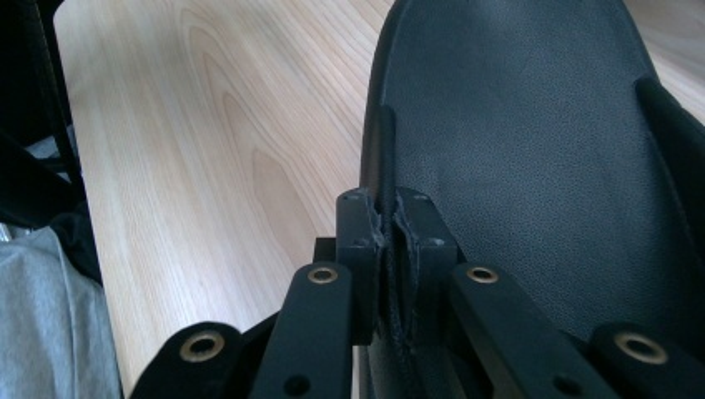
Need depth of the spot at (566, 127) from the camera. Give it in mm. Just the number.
130
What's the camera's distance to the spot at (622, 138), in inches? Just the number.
5.1
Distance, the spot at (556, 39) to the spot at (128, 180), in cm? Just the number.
26.6
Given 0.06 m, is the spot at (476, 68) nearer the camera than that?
no
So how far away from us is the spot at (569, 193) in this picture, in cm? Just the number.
12.4
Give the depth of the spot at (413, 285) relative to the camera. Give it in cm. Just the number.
7.7
